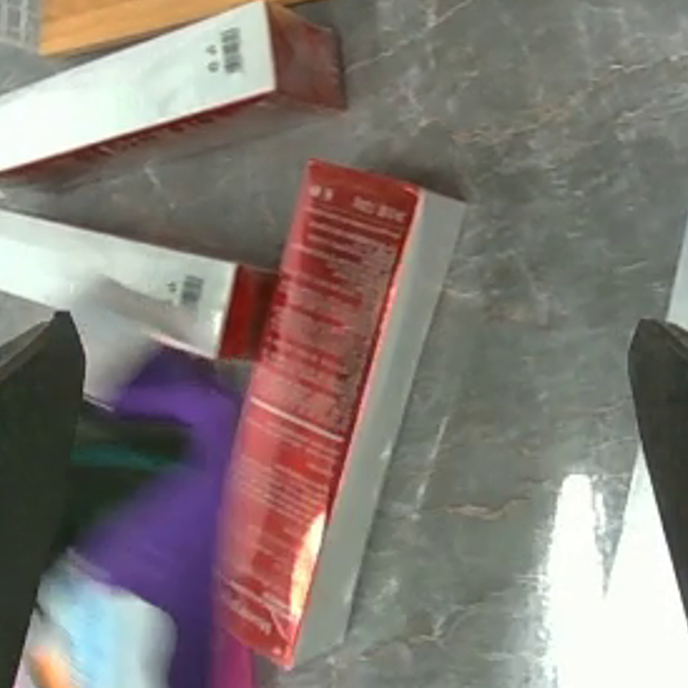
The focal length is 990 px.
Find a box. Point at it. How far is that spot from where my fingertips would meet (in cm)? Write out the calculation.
Where the fingertips would meet: at (354, 343), depth: about 14.9 cm
Box: at (375, 239), depth: about 38.0 cm
Forward = object depth - fingertip depth = 38.0 - 14.9 = 23.1 cm
Right of the fingertips: about 0.5 cm
Down from the fingertips: about -0.8 cm
Total distance = sqrt(forward^2 + right^2 + down^2) = sqrt(23.1^2 + 0.5^2 + (-0.8)^2) = 23.1 cm
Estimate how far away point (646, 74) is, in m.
0.37
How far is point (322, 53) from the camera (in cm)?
43.2
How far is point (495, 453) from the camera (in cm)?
38.6
